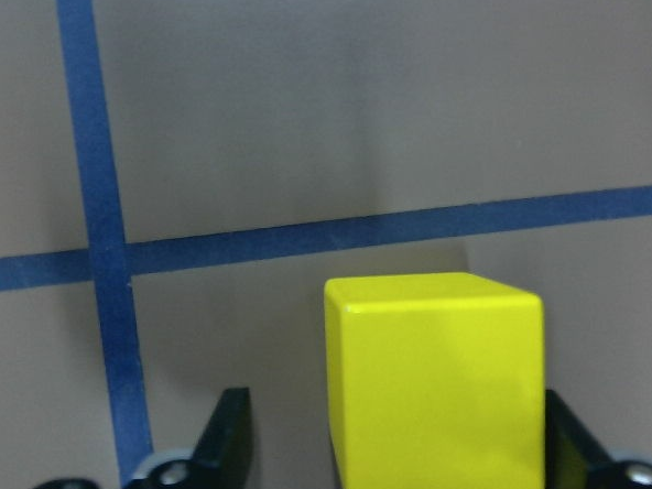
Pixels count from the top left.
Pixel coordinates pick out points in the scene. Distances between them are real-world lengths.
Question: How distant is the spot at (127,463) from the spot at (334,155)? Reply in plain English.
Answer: It's about 12.2 cm.

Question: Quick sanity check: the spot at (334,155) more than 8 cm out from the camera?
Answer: Yes.

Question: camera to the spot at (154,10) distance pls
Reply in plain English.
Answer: Roughly 16.2 cm from the viewpoint.

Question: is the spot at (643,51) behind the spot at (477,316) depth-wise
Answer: Yes.

